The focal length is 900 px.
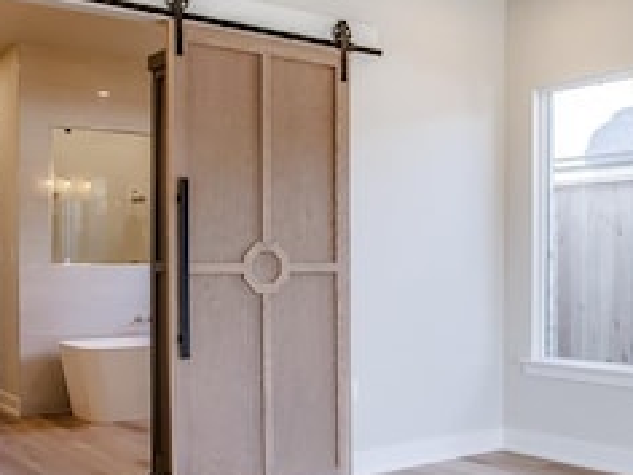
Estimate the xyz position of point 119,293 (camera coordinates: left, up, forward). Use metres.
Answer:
(1.59, -0.48, 7.79)

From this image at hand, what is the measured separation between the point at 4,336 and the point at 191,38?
4123mm

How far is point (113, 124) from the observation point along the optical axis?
790cm

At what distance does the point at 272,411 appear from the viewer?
4.64 metres

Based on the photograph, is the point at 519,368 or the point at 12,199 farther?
the point at 12,199

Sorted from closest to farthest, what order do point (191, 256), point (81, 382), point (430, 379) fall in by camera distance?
point (191, 256)
point (430, 379)
point (81, 382)

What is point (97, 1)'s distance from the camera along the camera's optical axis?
429cm

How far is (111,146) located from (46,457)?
3.05m

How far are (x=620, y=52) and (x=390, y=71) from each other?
1.30 m

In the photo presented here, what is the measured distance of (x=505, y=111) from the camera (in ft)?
18.6

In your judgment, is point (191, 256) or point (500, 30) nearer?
point (191, 256)

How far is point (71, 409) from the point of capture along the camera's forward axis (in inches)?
291

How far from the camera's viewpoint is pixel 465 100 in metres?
5.49

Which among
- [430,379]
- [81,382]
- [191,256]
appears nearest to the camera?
[191,256]

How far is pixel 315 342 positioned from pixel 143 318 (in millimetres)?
3420

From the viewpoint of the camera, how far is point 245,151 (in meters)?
4.67

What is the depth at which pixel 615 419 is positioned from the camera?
484 centimetres

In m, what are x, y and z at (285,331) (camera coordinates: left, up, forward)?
(0.14, -0.49, 4.73)

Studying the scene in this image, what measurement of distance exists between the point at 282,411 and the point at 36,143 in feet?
12.6

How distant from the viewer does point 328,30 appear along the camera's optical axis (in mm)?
4958

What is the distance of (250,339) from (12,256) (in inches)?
141

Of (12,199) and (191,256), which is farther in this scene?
(12,199)

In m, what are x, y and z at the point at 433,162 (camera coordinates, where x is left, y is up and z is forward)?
(-0.71, 0.44, 5.35)
